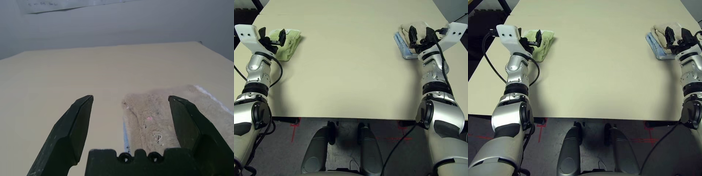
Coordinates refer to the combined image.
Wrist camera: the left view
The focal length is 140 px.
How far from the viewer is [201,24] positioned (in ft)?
3.056

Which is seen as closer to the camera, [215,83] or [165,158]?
[165,158]

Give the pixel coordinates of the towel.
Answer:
(160, 121)

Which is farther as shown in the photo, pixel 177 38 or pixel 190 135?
pixel 177 38

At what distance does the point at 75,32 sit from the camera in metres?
1.025

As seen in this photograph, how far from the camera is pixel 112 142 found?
0.239 meters

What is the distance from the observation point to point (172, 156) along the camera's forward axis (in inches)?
2.56

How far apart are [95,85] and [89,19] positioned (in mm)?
723

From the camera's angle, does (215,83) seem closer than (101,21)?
Yes

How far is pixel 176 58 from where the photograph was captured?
613 millimetres

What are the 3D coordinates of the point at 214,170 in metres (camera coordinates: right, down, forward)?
(0.048, 0.039, 0.069)

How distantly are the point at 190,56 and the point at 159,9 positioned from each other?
0.453 m

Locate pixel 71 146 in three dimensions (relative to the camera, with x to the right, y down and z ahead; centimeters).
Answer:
(-2.4, 3.1, 7.8)

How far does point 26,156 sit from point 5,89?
13.26 inches

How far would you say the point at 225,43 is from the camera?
986mm

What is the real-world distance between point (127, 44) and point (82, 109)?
1000mm

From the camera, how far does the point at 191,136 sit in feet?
0.272

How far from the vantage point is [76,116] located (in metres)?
0.089
